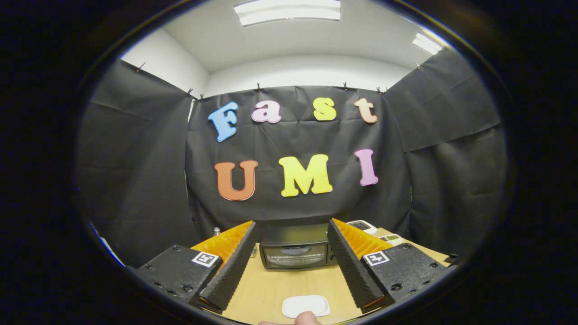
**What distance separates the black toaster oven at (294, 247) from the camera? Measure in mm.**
488 mm

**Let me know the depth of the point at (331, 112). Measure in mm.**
1122 mm

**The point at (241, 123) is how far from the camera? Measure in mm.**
1067 mm

